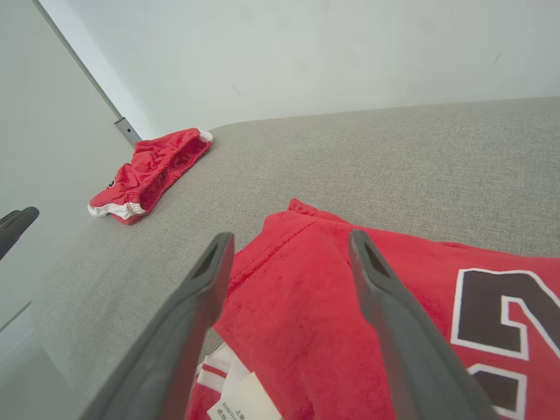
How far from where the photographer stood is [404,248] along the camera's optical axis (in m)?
0.173

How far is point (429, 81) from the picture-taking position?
19.66 inches

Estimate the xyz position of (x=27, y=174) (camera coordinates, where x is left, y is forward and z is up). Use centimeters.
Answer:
(78.7, 94.0, 10.9)

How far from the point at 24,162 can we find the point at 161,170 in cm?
76.1

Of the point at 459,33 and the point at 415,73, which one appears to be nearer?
the point at 459,33

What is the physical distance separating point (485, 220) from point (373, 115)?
0.845ft

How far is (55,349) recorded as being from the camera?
13.12 inches

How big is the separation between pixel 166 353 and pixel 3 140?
1170mm

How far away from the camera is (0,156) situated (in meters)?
0.889

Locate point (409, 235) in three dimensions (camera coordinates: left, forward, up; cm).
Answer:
(-8.5, 18.0, -1.7)

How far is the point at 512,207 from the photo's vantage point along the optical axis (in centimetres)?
19.0

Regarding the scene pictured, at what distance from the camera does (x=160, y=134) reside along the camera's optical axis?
118.3cm

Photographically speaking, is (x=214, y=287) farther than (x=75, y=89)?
No

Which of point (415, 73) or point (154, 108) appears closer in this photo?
point (415, 73)

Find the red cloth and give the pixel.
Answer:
(306, 303)

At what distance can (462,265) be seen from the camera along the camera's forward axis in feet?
0.480

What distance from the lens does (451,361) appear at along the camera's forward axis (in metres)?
0.055

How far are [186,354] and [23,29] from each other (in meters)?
1.252
